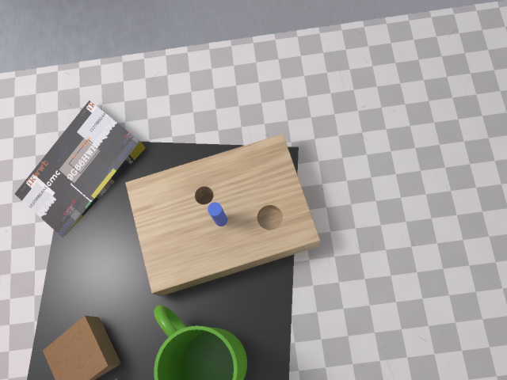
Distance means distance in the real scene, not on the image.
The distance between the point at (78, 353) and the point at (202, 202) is 20.4 cm.
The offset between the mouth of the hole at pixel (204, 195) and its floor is 3.1 cm.
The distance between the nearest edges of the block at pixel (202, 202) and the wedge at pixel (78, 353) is 6.9 cm.
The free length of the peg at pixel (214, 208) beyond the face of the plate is 4.8 cm.
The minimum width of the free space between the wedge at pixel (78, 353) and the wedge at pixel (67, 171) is 10.2 cm.
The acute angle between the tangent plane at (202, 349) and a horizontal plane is 0 degrees.
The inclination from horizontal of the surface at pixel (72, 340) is 30 degrees.
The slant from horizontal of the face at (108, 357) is 89 degrees.
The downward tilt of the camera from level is 73 degrees.
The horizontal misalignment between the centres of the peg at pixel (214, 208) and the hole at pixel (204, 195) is 3.3 cm.
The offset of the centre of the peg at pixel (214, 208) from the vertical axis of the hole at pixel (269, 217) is 5.2 cm.
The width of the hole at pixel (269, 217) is 2.7 cm.
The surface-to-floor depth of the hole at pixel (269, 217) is 1.6 cm.
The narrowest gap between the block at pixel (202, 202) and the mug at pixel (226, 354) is 2.0 cm.
